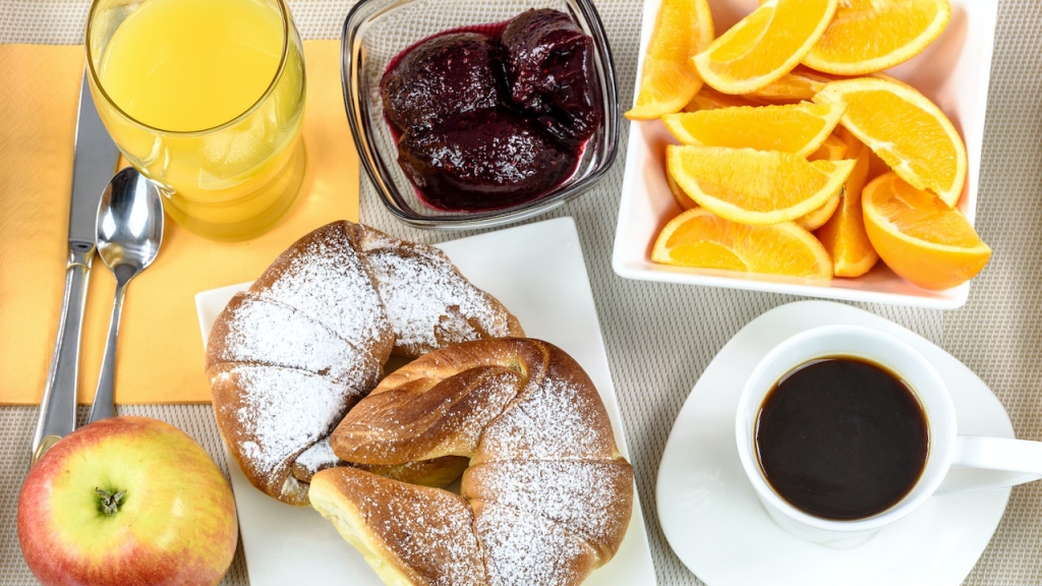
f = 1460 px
Query: Estimate the camera's range to the croissant at column 332, row 346.
A. 565mm
B. 1201mm
Result: A
Query: i need the depth for the dark red fruit compote at column 493, row 110
A. 1049mm
B. 581mm
Result: B
Query: what depth is the knife handle at column 63, row 356 at
A. 190mm
B. 601mm
C. 338mm
Result: B
Query: Calculate the distance from the dark red fruit compote at column 493, row 110 to the stainless steel knife at column 76, row 274.
A. 498mm
B. 805mm
C. 308mm
D. 190mm
Result: D
Query: Estimate, in the real 3D scene, the distance from the knife handle at column 63, row 356 to the stainless steel spoon at column 124, row 256.
A. 33mm
B. 48mm
C. 23mm
Result: B
Query: Depth of the stainless steel knife from the viewer?
A. 271mm
B. 612mm
C. 180mm
D. 407mm
Result: B
